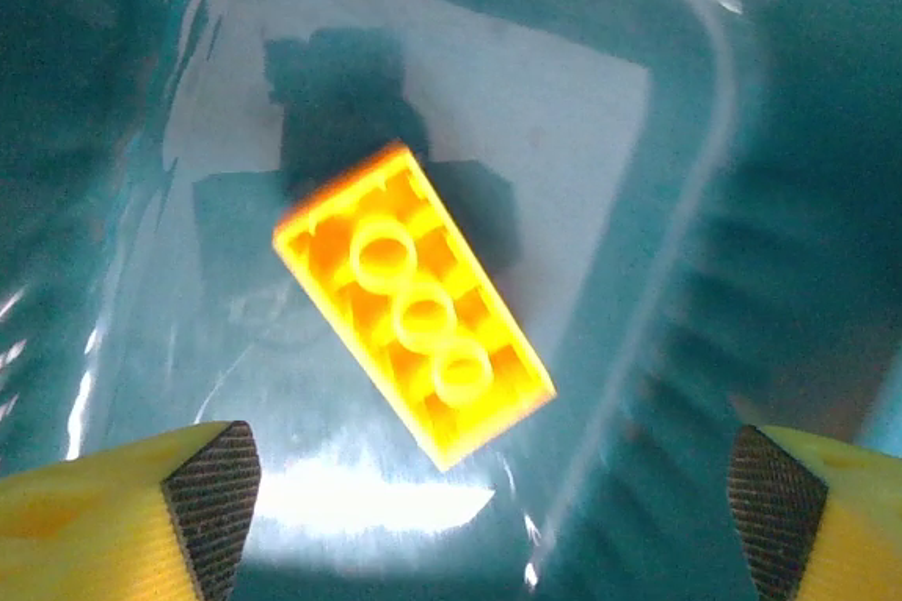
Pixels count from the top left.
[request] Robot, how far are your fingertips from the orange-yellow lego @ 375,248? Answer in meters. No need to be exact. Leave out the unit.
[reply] 0.05
